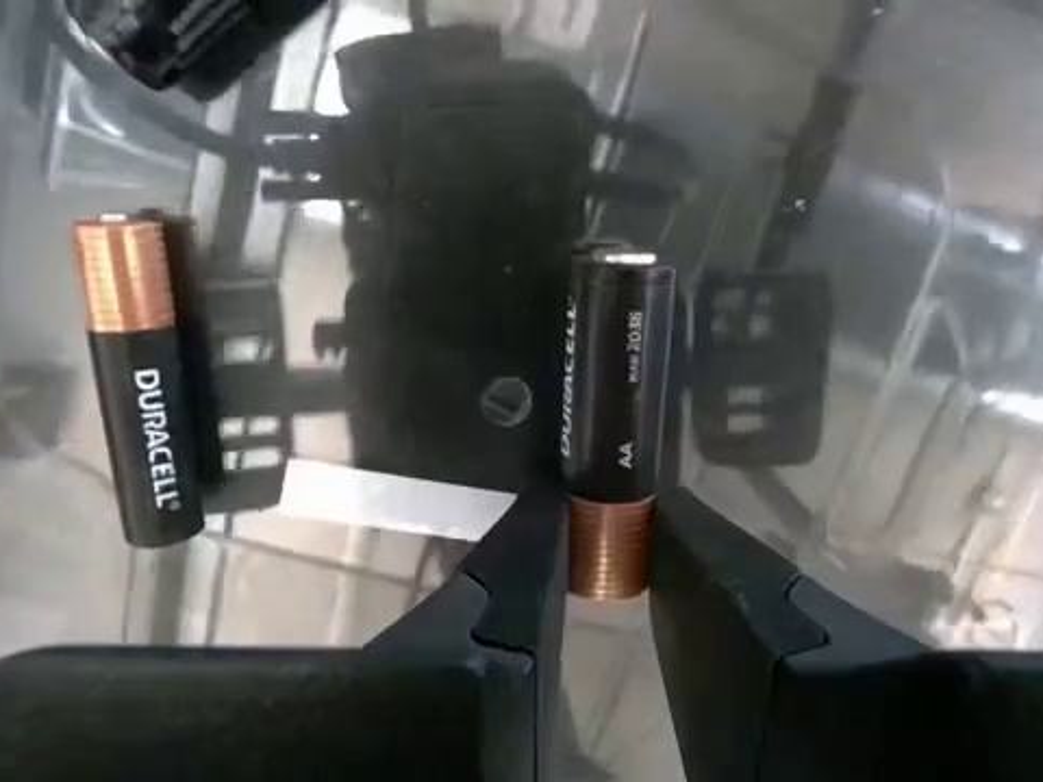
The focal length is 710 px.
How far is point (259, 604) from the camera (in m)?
0.11
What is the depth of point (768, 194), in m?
0.10
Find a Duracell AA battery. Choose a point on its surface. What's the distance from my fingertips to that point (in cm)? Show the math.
Where the fingertips would meet: at (607, 520), depth ≈ 11.0 cm
Duracell AA battery: at (124, 263), depth ≈ 7.9 cm
Ahead = object depth - fingertip depth = 7.9 - 11.0 = -3.1 cm
Right of the fingertips ≈ -5.8 cm
Down from the fingertips ≈ -3.4 cm
Distance = √(ahead² + right² + down²) = √((-3.1)² + (-5.8)² + (-3.4)²) = 7.4 cm
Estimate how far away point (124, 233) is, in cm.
7.9
